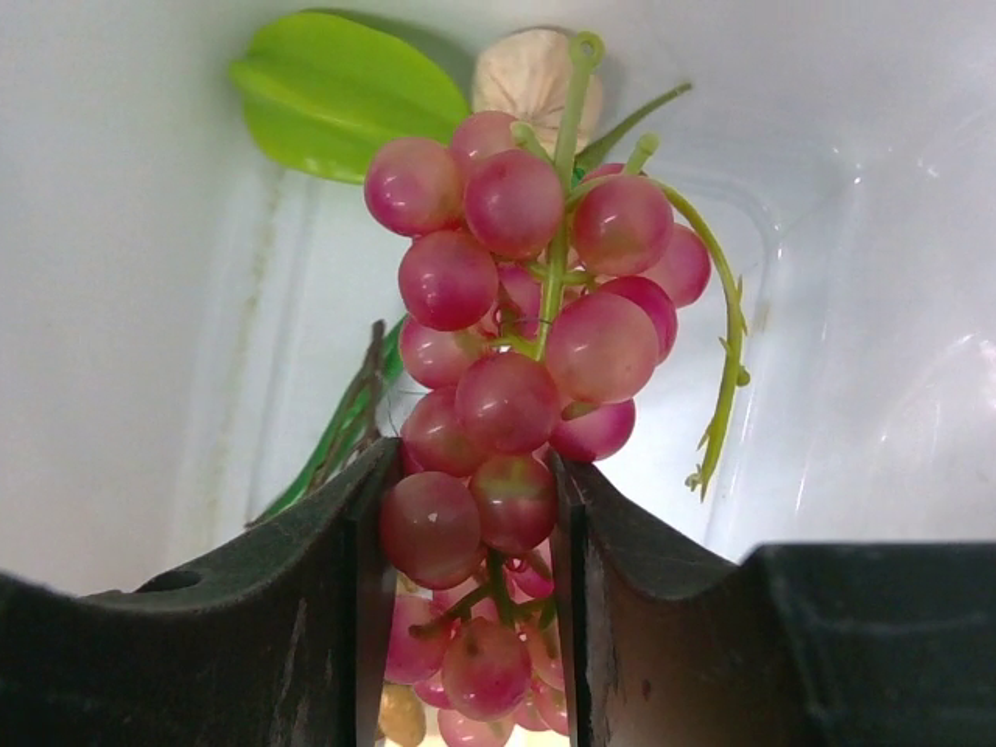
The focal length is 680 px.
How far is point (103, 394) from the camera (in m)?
0.238
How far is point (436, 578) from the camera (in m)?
0.117
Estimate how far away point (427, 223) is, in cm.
12.6
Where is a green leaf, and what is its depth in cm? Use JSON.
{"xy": [341, 86], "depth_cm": 23.8}
